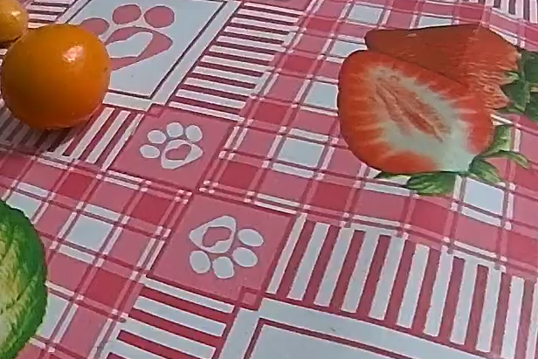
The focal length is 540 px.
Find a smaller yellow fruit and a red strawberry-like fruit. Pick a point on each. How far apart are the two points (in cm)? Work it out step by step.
Smaller yellow fruit: at (3, 19), depth ≈ 18.4 cm
Red strawberry-like fruit: at (405, 118), depth ≈ 16.2 cm
Offset across the image ≈ 16.3 cm
Depth offset = 18.4 - 16.2 = 2.2 cm
Total distance = sqrt(offset across the image^2 + depth offset^2) = sqrt(16.3^2 + 2.2^2) = 16.4 cm
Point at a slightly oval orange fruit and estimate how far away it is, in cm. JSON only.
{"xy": [56, 71], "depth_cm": 14.0}
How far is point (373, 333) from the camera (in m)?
0.121
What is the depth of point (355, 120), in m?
0.161
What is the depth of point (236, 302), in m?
0.126
